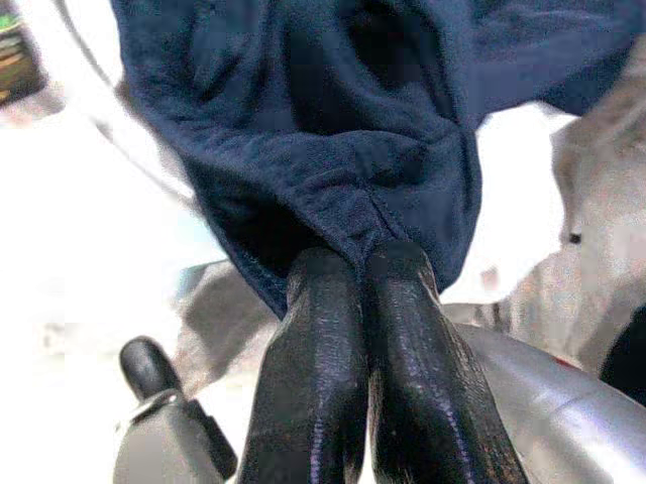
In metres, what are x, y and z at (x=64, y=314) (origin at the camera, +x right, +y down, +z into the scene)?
(-0.396, 0.110, 0.617)

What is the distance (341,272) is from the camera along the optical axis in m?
0.077

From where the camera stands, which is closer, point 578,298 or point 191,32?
point 191,32

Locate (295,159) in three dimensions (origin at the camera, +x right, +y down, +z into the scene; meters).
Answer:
(-0.007, -0.020, 0.100)

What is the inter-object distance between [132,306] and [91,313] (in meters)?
0.059

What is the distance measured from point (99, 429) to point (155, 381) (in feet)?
0.494

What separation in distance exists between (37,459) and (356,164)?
28.34 inches

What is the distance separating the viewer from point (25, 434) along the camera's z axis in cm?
58.4

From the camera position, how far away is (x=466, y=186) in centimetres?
13.1

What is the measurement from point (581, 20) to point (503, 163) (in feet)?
0.248

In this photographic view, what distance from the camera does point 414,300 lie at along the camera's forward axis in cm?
6.7

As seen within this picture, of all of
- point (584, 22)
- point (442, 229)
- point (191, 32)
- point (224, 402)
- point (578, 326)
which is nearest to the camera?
point (442, 229)

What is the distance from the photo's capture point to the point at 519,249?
233mm

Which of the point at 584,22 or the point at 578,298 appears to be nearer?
the point at 584,22

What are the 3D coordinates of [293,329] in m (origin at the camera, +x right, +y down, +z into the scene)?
(-0.005, 0.014, 0.065)

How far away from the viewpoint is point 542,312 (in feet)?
3.250

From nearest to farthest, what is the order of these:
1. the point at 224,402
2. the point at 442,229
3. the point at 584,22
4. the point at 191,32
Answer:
the point at 442,229 → the point at 191,32 → the point at 584,22 → the point at 224,402

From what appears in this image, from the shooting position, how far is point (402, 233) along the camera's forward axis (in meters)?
0.101

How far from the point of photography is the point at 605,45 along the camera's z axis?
0.201m

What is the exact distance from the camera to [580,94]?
0.719ft

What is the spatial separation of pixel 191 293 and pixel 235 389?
0.584ft

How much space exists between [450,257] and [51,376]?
2.232 feet

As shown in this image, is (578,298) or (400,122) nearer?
(400,122)
